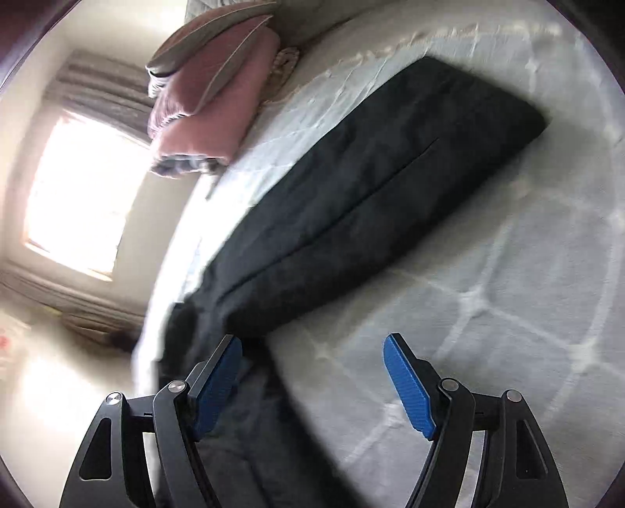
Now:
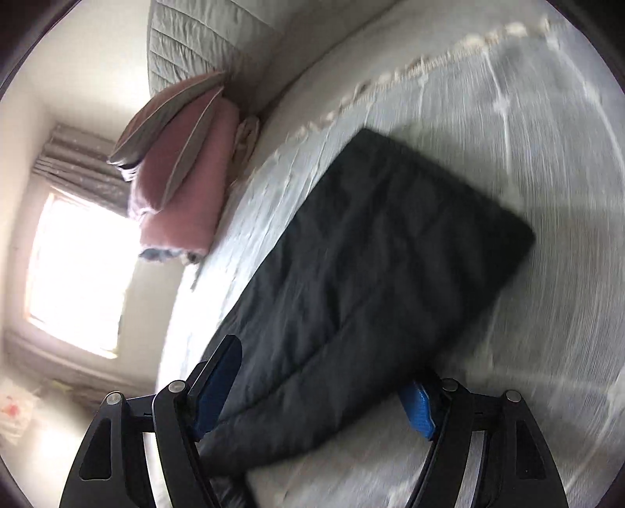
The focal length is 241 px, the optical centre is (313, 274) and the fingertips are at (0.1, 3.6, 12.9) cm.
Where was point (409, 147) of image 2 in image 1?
[463, 72]
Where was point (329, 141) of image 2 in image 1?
[387, 65]
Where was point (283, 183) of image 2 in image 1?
[335, 93]
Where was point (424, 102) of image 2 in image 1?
[474, 54]
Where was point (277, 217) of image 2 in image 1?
[329, 116]
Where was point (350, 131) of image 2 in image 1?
[409, 60]
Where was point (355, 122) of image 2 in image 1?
[414, 55]
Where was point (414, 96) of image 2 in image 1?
[467, 49]
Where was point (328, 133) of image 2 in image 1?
[386, 60]
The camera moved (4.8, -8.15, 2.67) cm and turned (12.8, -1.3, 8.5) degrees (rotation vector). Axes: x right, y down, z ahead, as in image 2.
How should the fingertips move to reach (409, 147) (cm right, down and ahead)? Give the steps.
In image 1: (463, 72)
Lens distortion: too large to triangulate
Depth by eye: about 14.7 cm
Right of the camera: about 6.9 cm
Down from the camera: about -9.1 cm
Offset = (right, down, depth) - fingertips = (6.9, -9.1, 14.7) - (0.1, 3.6, 12.9) = (6.8, -12.7, 1.8) cm
Would closing now pinch that exact spot? no
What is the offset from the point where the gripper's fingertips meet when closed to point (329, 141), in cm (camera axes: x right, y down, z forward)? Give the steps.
In image 1: (387, 65)
Lens distortion: too large to triangulate
Depth by eye: about 25.4 cm
Right of the camera: about 1.9 cm
Down from the camera: about -15.7 cm
Offset = (right, down, depth) - fingertips = (1.9, -15.7, 25.4) - (0.1, 3.6, 12.9) = (1.8, -19.3, 12.5) cm
Would closing now pinch that exact spot? no
